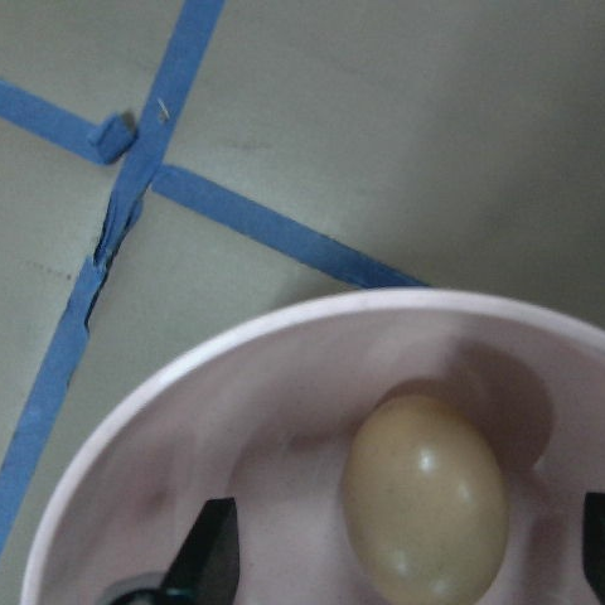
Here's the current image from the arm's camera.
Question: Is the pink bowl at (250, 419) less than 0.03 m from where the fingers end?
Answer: nope

